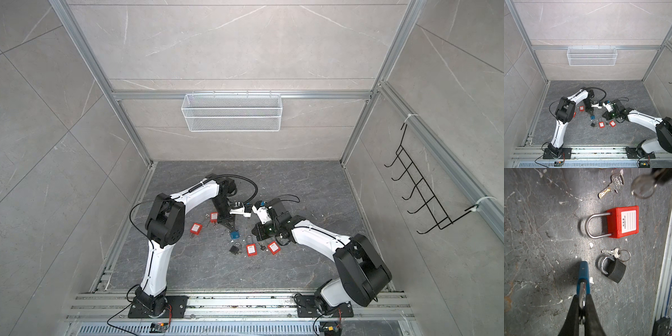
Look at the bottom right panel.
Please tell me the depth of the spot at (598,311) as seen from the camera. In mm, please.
It's about 168 mm away.
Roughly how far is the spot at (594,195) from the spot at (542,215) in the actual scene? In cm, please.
About 7.2 cm.
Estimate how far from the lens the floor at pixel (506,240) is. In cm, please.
Approximately 8.8 cm.
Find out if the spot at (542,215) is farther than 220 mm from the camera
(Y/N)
N
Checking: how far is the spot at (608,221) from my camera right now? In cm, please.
Maybe 13.9 cm.
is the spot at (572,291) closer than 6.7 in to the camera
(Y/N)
Y
